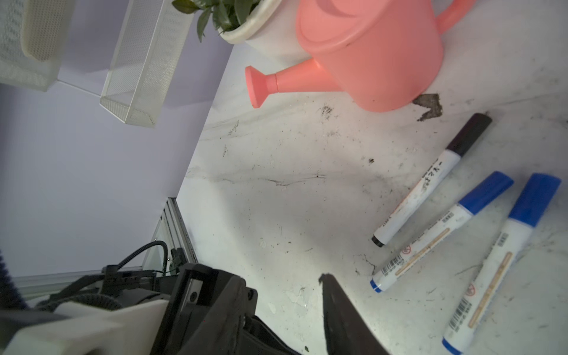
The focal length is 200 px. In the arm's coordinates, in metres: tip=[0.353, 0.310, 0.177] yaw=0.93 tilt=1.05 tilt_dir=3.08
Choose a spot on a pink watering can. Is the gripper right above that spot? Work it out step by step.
Pink watering can: pixel (371, 42)
Where the gripper would land: (384, 265)
Gap right in the image ≈ 0.049 m, ignoring height (the point only appears left of the landing spot because of the viewpoint)
Gap up in the image ≈ 0.146 m
Image right, in the arm's axes = (cos(yaw), sin(yaw)) = (cos(0.93), sin(0.93)) = (0.598, 0.802)
Image up, in the arm's axes = (-sin(yaw), cos(yaw)) = (-0.802, 0.598)
Move = gap right × image right + gap up × image up = 0.049 × (0.598, 0.802) + 0.146 × (-0.802, 0.598) = (-0.088, 0.127) m
New position = tip + move = (0.353, 0.310) + (-0.088, 0.127) = (0.265, 0.437) m
Distance to move = √((-0.088)² + 0.127²) = 0.155 m
Lined up (within 0.02 m)? 0.155 ≥ 0.02, so no
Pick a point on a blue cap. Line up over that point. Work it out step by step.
Blue cap: pixel (498, 181)
Where the gripper would land: (384, 265)
Gap right in the image ≈ 0.095 m
Gap up in the image ≈ 0.058 m
Image right, in the arm's axes = (cos(yaw), sin(yaw)) = (cos(0.93), sin(0.93)) = (0.598, 0.802)
Image up, in the arm's axes = (-sin(yaw), cos(yaw)) = (-0.802, 0.598)
Move = gap right × image right + gap up × image up = 0.095 × (0.598, 0.802) + 0.058 × (-0.802, 0.598) = (0.010, 0.111) m
New position = tip + move = (0.353, 0.310) + (0.010, 0.111) = (0.363, 0.421) m
Distance to move = √(0.010² + 0.111²) = 0.111 m
Lined up already (within 0.02 m)? 0.111 ≥ 0.02, so no
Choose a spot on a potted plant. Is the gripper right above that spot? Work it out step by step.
Potted plant: pixel (259, 22)
Where the gripper would land: (384, 265)
Gap right in the image ≈ -0.033 m
Gap up in the image ≈ 0.207 m
Image right, in the arm's axes = (cos(yaw), sin(yaw)) = (cos(0.93), sin(0.93)) = (0.598, 0.802)
Image up, in the arm's axes = (-sin(yaw), cos(yaw)) = (-0.802, 0.598)
Move = gap right × image right + gap up × image up = -0.033 × (0.598, 0.802) + 0.207 × (-0.802, 0.598) = (-0.186, 0.097) m
New position = tip + move = (0.353, 0.310) + (-0.186, 0.097) = (0.167, 0.407) m
Distance to move = √((-0.186)² + 0.097²) = 0.210 m
Lined up (within 0.02 m)? 0.210 ≥ 0.02, so no
